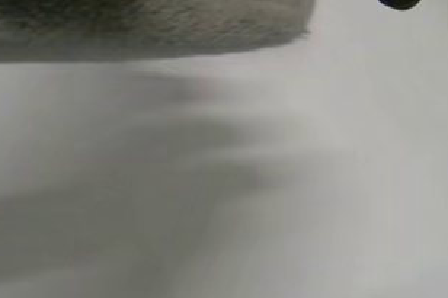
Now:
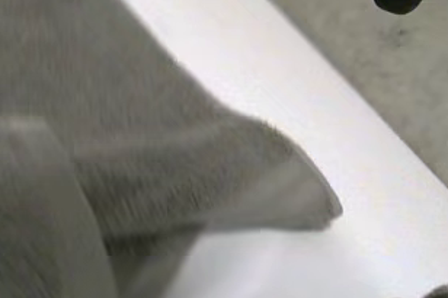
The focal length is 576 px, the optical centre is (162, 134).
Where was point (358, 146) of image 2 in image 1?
out of view
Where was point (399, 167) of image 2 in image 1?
out of view
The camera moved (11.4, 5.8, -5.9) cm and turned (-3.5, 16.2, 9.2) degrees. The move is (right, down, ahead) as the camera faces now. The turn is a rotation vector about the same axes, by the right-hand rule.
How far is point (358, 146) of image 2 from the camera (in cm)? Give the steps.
Same point in image 1: out of view, so can't triangulate
Estimated depth ≈ 53.4 cm
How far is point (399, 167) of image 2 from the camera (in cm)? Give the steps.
Same point in image 1: out of view, so can't triangulate
Estimated depth ≈ 56.0 cm
